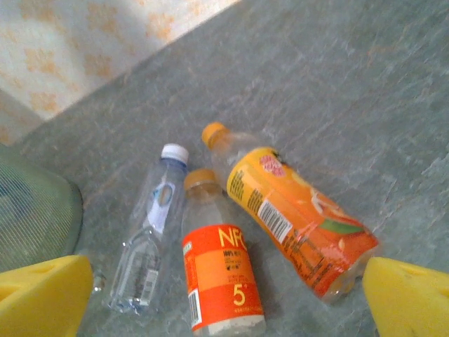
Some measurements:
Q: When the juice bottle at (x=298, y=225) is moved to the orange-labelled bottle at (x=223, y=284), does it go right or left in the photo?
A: left
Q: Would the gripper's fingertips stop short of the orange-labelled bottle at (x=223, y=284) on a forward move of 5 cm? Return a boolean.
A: true
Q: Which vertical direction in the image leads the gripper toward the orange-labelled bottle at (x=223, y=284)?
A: down
